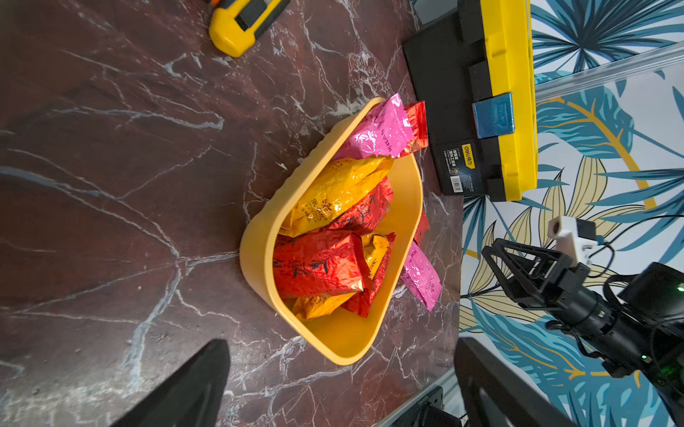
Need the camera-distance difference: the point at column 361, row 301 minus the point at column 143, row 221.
Relative to the camera, the point at column 361, row 301 is deeper than the point at column 143, row 221 by 3.9 inches.
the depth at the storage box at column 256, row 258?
Looking through the camera, the storage box at column 256, row 258 is about 6.6 inches away.
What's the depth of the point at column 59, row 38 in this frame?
The estimated depth of the point at column 59, row 38 from the camera is 5.2 inches.
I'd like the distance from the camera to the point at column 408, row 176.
The camera's distance to the point at column 408, row 176 comes out to 13.1 inches.
